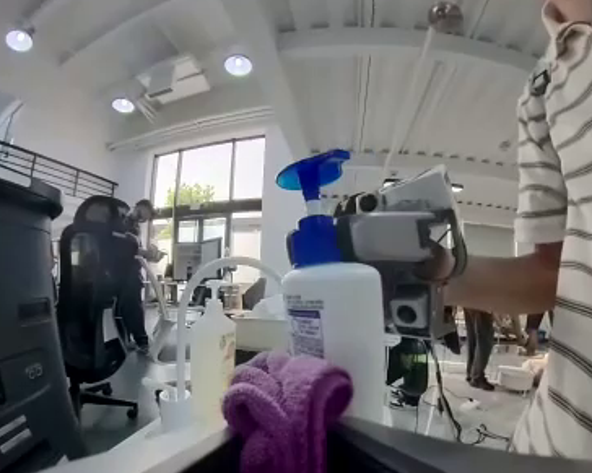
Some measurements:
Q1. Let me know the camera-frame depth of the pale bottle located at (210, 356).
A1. 0.436 m

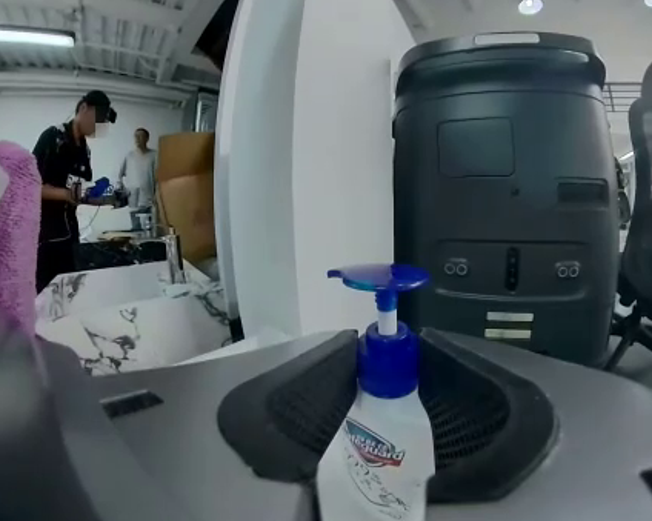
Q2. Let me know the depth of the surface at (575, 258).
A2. 0.289 m

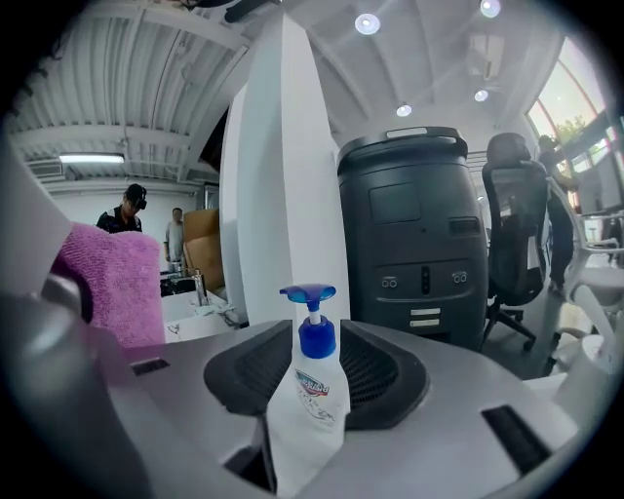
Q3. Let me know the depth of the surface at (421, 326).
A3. 0.385 m

